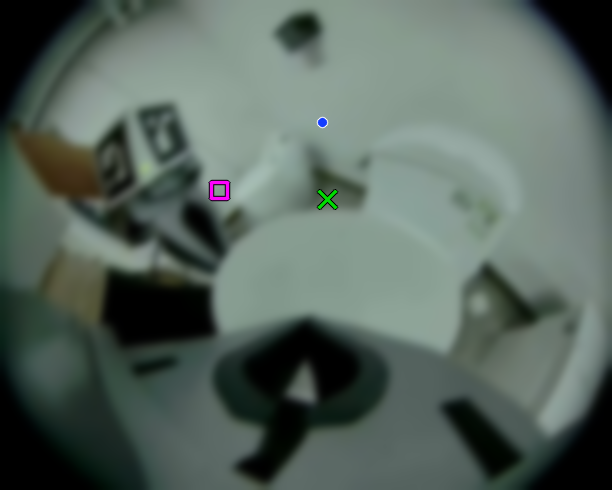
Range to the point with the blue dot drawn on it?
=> Around 0.746 m.
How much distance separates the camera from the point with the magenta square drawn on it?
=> Around 1.431 m.
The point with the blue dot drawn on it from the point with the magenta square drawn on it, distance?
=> Around 1.294 m.
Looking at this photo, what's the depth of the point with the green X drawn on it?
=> Around 1.180 m.
